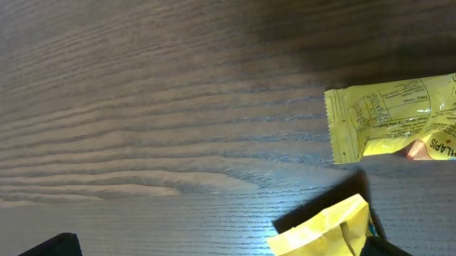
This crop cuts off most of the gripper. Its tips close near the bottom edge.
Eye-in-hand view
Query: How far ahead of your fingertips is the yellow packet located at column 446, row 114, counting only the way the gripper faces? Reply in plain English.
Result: 6.3 cm more.
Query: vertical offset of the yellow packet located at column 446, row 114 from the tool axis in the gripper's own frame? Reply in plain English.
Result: 2.2 cm up relative to the gripper axis.
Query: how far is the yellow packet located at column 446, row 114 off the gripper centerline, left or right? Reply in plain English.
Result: 10.9 cm to the right, approximately.
